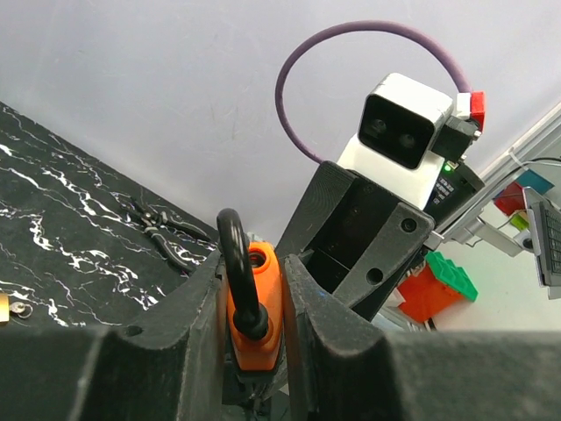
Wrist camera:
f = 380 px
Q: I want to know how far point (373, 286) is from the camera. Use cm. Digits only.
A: 19.4
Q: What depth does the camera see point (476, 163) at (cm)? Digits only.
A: 73.6
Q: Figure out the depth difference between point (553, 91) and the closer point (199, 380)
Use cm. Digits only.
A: 58.8
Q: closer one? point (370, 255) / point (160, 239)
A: point (370, 255)
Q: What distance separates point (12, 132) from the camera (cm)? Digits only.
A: 60.6
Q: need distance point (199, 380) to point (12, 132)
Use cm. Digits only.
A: 70.1
